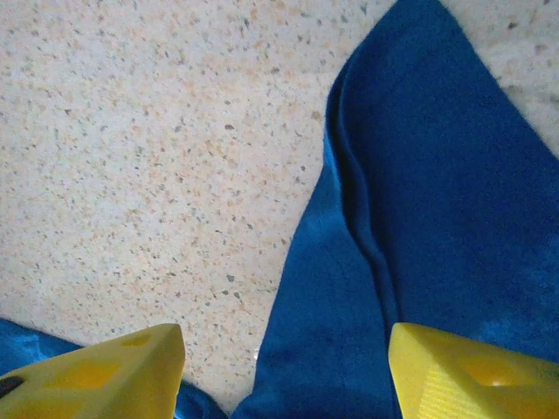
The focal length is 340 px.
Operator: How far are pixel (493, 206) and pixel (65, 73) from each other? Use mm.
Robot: About 214 mm.
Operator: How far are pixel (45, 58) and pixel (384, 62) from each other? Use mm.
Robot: About 187 mm.
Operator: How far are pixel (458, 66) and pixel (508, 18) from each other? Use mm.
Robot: About 17 mm.
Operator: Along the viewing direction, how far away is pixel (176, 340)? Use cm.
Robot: It's 9 cm away.
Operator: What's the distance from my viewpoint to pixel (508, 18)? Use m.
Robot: 0.10 m.
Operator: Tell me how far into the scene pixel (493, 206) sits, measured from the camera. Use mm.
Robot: Pixel (493, 206) sits about 107 mm away.
